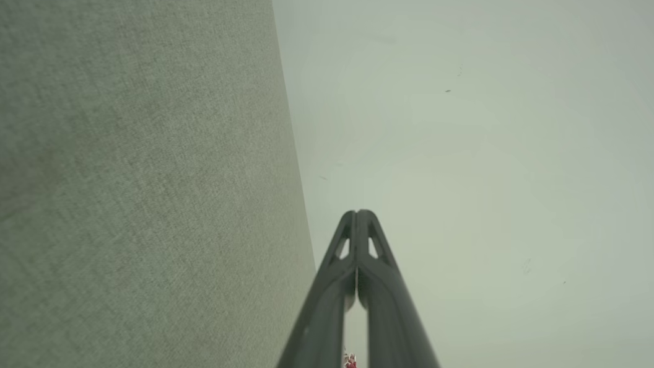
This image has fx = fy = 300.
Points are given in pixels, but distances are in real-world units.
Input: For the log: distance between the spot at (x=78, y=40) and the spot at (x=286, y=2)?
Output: Roughly 421 millimetres
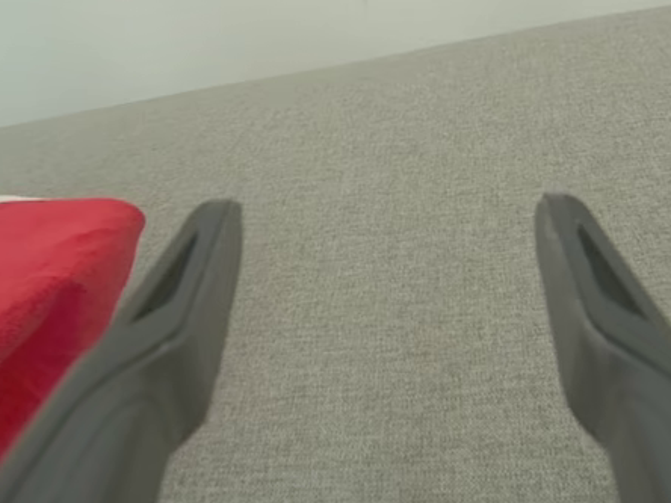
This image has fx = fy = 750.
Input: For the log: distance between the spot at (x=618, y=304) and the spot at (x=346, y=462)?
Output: Roughly 138 millimetres
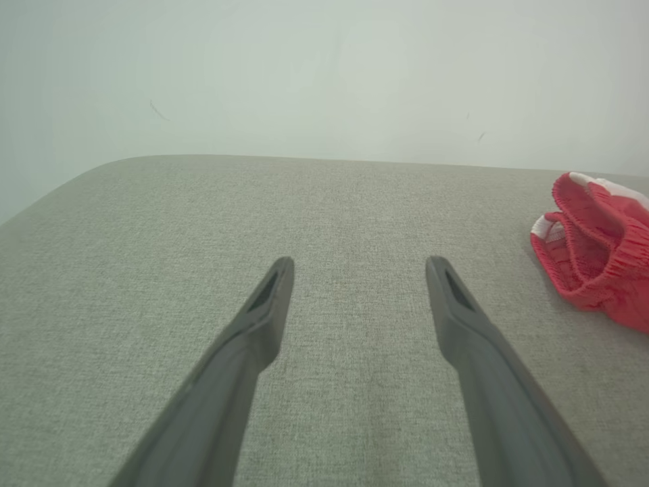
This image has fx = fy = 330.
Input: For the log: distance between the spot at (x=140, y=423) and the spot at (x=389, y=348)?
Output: Roughly 140 millimetres
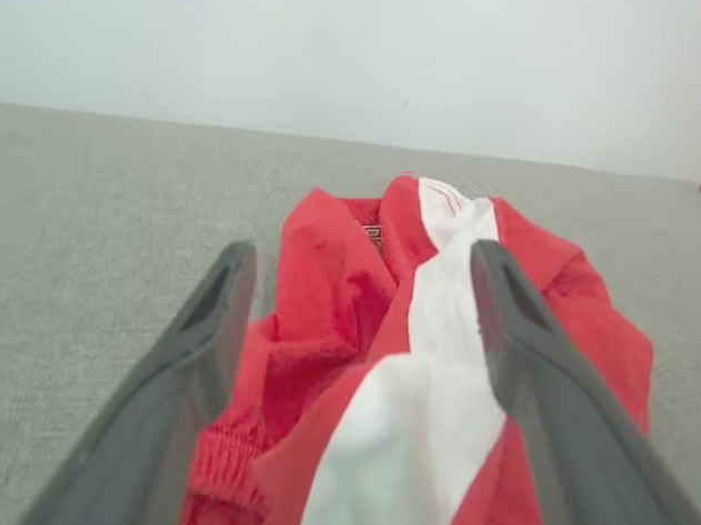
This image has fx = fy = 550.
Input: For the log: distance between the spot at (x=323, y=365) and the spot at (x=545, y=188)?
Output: Roughly 344 millimetres
